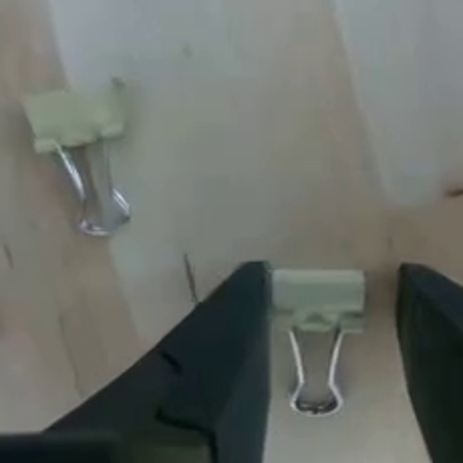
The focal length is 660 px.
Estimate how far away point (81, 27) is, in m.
0.11
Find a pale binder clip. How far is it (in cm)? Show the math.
Position in the image: (77, 121)
Endpoints: (73, 94), (95, 233)
Apparent size = sqrt((95 - 73)**2 + (233 - 94)**2) = 141 px
Physical size ~ 2.3 cm
Depth = focal length * physical size / apparent size = 660 * 2.3 / 141 = 10.8 cm
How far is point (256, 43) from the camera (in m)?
0.10
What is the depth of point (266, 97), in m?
0.10
